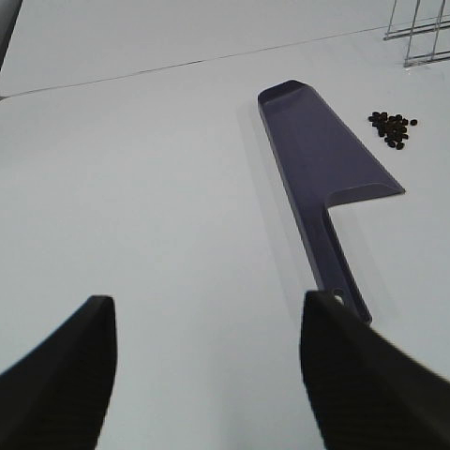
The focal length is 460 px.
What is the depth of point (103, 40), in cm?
77.0
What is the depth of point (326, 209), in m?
0.473
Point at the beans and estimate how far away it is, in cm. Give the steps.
Location: (393, 128)
Endpoints: (370, 122), (408, 135)
Apparent span = √((408 − 370)² + (135 − 122)²) = 40 px
Actual span ≈ 4.6 cm
Depth = focal length × actual span ÷ apparent span = 460 × 4.6 ÷ 40 = 52.9 cm
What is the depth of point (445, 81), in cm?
59.8
